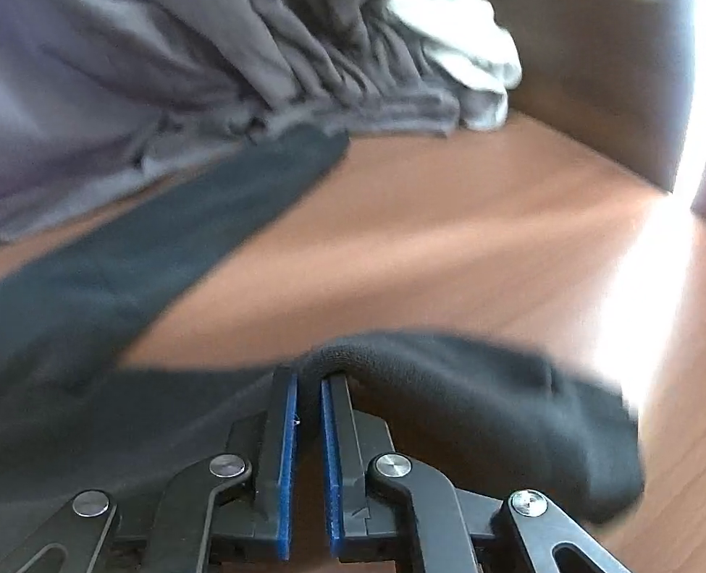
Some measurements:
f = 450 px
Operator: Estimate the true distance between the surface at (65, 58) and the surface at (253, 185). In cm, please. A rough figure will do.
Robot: 28cm.
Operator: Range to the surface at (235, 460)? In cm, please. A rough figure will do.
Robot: 8cm.
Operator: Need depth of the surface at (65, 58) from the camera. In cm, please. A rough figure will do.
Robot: 38cm.
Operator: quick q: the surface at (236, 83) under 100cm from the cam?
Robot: Yes.
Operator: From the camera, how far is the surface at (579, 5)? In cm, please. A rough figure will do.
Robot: 34cm.
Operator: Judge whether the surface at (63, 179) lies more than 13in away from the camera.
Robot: Yes.
